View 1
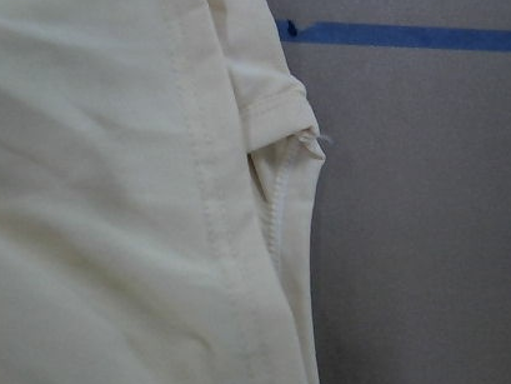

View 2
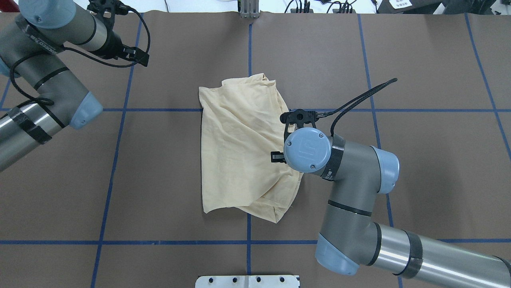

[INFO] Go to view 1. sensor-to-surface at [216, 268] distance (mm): 214
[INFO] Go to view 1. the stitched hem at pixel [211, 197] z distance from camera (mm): 222
